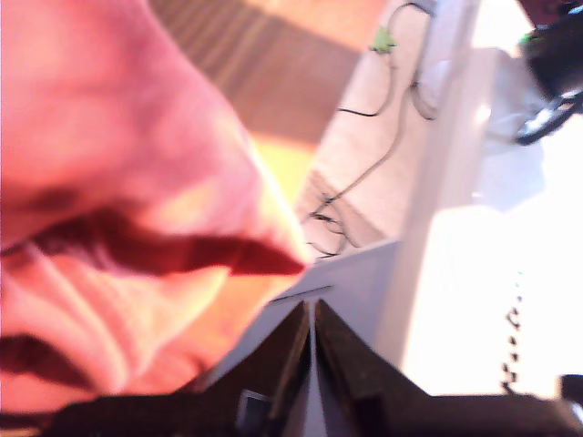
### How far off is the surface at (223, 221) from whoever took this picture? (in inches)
It's about 5.0 in away.

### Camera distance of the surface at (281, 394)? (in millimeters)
I'd estimate 80 mm.

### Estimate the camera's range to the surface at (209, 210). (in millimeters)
I'd say 125 mm.

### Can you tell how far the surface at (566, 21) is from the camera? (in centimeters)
Roughly 33.9 cm from the viewpoint.

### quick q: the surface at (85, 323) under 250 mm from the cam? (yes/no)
yes

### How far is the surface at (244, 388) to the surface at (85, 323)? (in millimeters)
That's roughly 50 mm.

